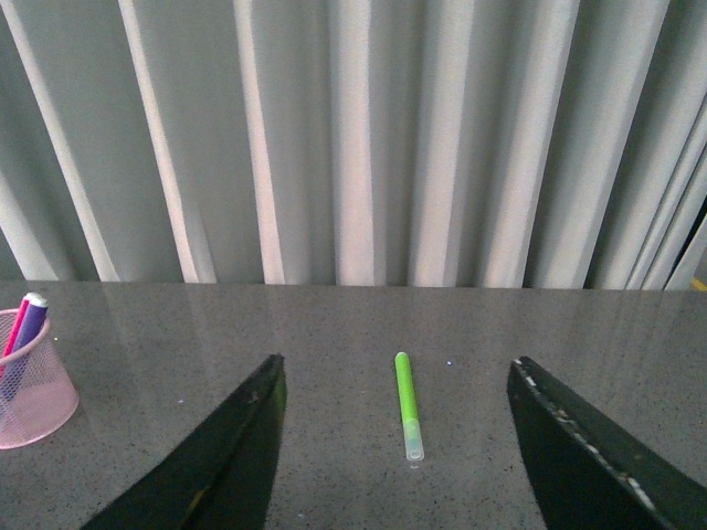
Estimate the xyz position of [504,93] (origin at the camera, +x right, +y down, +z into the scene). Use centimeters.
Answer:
(18.9, -22.3, 54.9)

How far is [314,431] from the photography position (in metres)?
0.419

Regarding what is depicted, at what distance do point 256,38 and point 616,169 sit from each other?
46.3cm

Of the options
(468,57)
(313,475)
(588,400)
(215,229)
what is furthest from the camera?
(215,229)

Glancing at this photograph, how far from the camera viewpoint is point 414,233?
25.21 inches

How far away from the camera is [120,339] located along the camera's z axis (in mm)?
551

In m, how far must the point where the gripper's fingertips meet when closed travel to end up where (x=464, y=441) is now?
0.350

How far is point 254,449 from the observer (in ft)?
0.260

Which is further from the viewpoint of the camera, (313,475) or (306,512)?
(313,475)

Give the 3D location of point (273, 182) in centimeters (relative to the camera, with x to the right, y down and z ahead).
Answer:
(-10.6, -11.6, 57.9)

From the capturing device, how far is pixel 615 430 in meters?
0.074

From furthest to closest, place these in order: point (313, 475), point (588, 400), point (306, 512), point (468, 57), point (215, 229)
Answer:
1. point (215, 229)
2. point (468, 57)
3. point (588, 400)
4. point (313, 475)
5. point (306, 512)

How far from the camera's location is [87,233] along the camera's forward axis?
627mm

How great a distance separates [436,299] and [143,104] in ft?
1.567

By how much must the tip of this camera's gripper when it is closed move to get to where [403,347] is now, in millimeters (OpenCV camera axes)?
(52, 70, 431)

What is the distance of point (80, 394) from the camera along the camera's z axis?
464 millimetres

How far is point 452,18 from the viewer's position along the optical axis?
1.565 ft

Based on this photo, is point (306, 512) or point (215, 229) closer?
point (306, 512)

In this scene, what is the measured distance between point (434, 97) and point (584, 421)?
0.515 m

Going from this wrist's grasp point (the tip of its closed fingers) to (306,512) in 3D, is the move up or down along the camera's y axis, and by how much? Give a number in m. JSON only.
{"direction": "down", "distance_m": 0.171}

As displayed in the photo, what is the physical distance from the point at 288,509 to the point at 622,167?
57.1 cm

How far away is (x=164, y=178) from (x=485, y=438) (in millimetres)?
498

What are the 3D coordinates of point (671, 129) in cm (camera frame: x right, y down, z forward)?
(37.6, -16.7, 51.6)

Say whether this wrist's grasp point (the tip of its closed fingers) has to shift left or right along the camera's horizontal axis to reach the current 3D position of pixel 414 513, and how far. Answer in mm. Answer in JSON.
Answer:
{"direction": "right", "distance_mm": 41}

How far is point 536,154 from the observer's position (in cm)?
53.7

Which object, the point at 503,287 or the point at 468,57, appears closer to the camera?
the point at 468,57

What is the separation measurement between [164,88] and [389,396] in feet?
1.437
